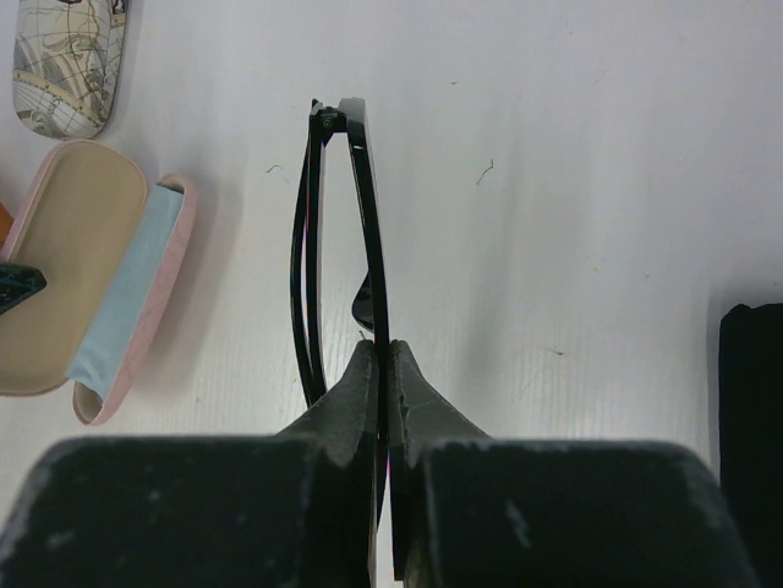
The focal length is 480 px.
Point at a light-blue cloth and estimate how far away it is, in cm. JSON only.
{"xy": [93, 368], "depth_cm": 29.7}
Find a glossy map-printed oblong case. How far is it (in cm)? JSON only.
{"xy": [69, 39], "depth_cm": 30.8}
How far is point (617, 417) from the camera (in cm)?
25.7
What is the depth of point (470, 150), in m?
0.28
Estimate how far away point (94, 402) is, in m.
0.29
